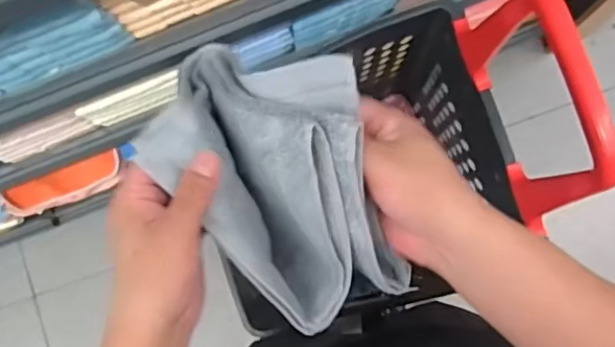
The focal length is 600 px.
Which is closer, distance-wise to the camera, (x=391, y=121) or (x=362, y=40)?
(x=391, y=121)

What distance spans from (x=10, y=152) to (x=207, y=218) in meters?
0.860

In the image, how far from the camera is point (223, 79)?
417 millimetres

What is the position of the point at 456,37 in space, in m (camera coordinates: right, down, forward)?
(0.213, -0.195, 0.852)

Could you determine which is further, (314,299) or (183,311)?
(314,299)

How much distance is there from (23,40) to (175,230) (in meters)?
0.471

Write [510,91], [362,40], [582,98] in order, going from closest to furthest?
[582,98] < [362,40] < [510,91]

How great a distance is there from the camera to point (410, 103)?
124.9 centimetres

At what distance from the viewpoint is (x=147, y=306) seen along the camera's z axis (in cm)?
36.0

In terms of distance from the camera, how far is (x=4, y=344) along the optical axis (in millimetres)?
1939

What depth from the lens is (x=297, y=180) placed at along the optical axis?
38.2 cm

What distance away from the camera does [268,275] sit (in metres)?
0.421

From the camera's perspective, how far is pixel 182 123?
1.246 feet

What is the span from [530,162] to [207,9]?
1.082 metres

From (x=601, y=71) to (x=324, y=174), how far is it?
4.406ft

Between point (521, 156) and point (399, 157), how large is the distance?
1317 millimetres

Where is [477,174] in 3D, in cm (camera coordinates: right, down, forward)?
(26.7, 0.1, 93.9)

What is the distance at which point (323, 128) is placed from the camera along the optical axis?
0.362 metres

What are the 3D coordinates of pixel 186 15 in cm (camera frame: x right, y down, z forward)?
(-16.1, -21.1, 79.5)

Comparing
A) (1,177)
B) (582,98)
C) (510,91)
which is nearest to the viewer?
(582,98)

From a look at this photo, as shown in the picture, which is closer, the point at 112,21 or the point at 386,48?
the point at 112,21

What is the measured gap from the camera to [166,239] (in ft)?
1.181

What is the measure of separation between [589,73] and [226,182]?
0.384m
